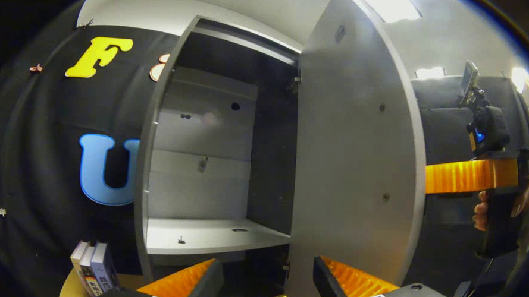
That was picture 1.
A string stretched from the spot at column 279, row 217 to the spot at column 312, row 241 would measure 16.5 centimetres.
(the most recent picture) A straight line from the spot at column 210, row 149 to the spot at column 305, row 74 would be 42.2 centimetres long.
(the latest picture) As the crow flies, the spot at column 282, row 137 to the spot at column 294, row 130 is 5.7 centimetres.
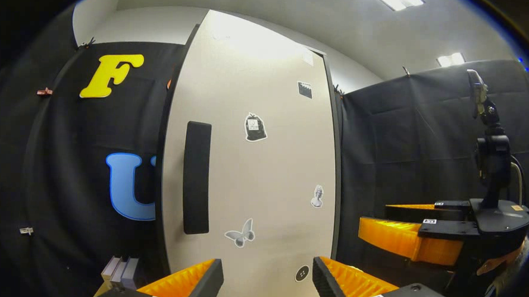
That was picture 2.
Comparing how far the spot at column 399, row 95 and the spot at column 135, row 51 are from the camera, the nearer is the spot at column 135, row 51.
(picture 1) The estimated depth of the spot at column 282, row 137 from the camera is 57.7 centimetres.
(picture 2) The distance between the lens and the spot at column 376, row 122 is 114.6 centimetres.
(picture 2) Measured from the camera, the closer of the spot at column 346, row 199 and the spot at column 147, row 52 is the spot at column 147, row 52.
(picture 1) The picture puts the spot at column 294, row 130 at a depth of 53.3 centimetres.
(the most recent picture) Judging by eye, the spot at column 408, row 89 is 96.1 centimetres from the camera.
